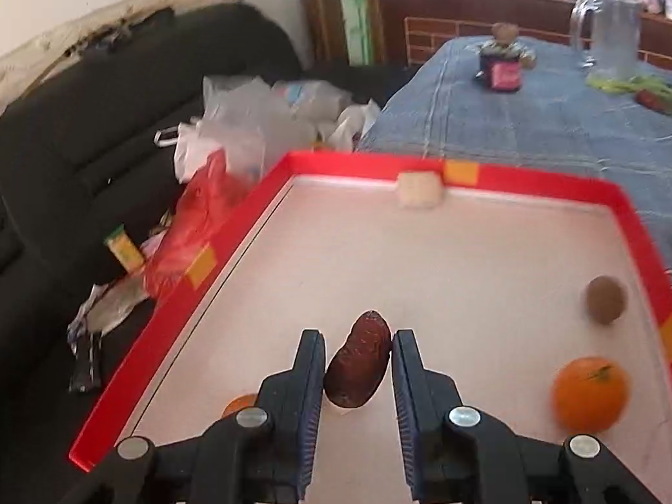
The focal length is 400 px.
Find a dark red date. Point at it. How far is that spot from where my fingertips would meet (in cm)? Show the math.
Where the fingertips would meet: at (356, 342), depth ≈ 13.1 cm
Dark red date: at (357, 370), depth ≈ 11.1 cm
Ahead = object depth - fingertip depth = 11.1 - 13.1 = -2.0 cm
Right of the fingertips ≈ 0.0 cm
Down from the fingertips ≈ 0.3 cm
Distance = √(ahead² + right² + down²) = √((-2.0)² + 0.0² + 0.3²) = 2.0 cm
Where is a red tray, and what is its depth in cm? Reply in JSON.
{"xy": [646, 253], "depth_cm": 19.7}
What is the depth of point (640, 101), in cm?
41.1
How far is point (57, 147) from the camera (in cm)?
67.6
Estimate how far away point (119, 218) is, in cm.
78.0
